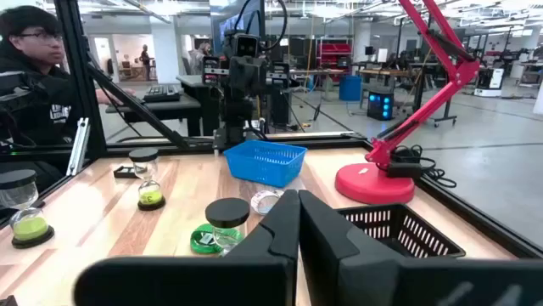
How far am I from the blue bin at (265,162), measured at the fingertips?
44.2 cm.
Looking at the gripper, is the hourglass at (142,156) off to its left or its right?
Left.
